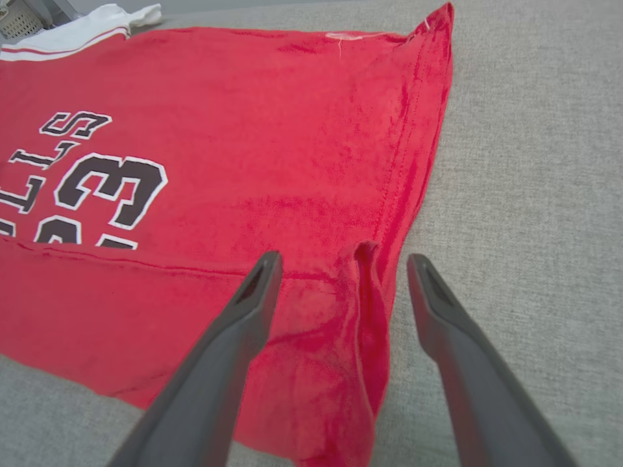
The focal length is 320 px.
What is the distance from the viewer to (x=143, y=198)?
0.185 metres

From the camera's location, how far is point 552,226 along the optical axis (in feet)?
0.424

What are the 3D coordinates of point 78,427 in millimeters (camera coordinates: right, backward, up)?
(-108, -150, -90)

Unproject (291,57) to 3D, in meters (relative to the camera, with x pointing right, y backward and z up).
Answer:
(-0.013, -0.211, 0.117)

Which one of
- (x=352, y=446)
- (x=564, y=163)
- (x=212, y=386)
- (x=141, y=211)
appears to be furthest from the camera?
(x=141, y=211)

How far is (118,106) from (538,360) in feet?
0.948

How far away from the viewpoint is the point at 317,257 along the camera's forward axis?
146 millimetres

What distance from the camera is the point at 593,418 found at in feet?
0.333

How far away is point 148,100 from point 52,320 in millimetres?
150

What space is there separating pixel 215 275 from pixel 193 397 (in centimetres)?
9.4

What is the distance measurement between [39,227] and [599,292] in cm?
28.8

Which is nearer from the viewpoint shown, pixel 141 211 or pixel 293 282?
pixel 293 282

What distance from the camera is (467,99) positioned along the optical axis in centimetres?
16.5

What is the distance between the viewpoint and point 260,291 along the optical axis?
8.8 centimetres

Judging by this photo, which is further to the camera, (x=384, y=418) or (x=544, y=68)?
(x=544, y=68)

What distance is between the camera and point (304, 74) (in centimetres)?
20.1

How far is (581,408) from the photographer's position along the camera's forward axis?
104mm

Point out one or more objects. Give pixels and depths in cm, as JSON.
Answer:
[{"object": "garment", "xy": [275, 116], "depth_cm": 19.0}]
